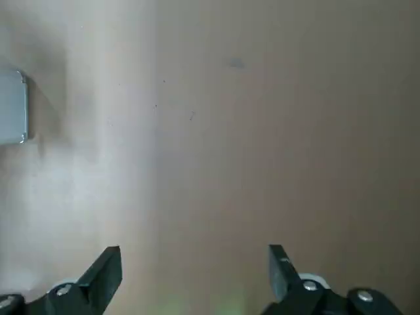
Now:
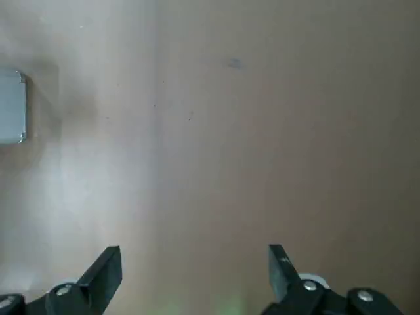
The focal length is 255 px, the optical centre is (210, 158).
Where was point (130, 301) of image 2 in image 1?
[130, 301]
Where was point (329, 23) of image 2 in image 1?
[330, 25]
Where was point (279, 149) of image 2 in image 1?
[280, 150]
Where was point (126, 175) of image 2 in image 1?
[127, 175]
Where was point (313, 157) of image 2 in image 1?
[313, 157]
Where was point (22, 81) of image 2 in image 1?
[23, 81]
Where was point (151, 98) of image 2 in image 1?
[152, 99]
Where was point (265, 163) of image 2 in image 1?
[265, 164]
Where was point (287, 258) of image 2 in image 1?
on the gripper
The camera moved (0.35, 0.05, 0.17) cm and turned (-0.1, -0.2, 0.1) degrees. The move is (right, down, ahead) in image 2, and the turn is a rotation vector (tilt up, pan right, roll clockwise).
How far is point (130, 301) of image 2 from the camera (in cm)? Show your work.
Match in image 1: (130, 301)
Lens distortion: small
Without the rotation = (130, 301) rotated by (0.1, 0.2, -0.1) degrees = (131, 300)
Shift in x = 131 - 130 = 1 px, too small to triangulate
Estimated depth ≈ 67.1 cm
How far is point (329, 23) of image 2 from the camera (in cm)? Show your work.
Match in image 1: (330, 25)
Lens distortion: small
Without the rotation = (330, 25) rotated by (0.1, 0.2, -0.1) degrees = (331, 24)
Shift in x = 331 - 329 = 2 px, too small to triangulate
Estimated depth ≈ 52.6 cm
